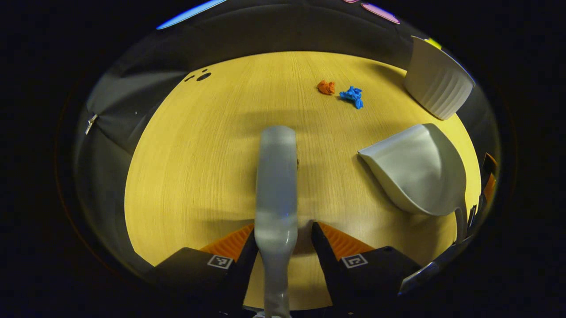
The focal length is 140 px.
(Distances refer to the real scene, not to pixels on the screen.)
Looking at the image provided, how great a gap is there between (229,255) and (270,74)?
359 mm

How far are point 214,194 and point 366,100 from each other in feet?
1.040

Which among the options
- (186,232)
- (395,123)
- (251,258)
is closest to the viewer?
(251,258)

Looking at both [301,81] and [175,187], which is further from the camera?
[301,81]

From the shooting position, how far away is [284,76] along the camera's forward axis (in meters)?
0.257

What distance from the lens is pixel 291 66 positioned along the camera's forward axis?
10.86 inches

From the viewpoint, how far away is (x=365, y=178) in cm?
16.0

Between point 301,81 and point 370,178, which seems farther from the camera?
point 301,81

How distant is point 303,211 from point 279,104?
190mm

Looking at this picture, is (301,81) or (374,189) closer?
(374,189)

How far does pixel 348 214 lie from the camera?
0.475 feet

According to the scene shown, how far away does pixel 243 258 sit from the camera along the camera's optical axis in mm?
75

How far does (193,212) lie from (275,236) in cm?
13.4

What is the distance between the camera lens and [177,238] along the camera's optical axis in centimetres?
14.4

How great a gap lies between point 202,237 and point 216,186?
0.088 m

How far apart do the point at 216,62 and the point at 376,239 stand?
68.1 cm

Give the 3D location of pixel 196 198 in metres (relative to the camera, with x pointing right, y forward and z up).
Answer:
(-0.122, 0.168, -0.058)

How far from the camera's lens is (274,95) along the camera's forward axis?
0.232 meters

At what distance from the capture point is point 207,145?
0.660 feet

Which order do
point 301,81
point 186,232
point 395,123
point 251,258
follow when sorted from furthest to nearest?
point 301,81
point 395,123
point 186,232
point 251,258

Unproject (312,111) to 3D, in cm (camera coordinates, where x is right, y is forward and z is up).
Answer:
(4.8, 20.9, 9.1)

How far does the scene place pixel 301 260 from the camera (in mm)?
127

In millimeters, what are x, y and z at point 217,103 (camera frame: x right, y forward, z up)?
(-131, 241, 133)
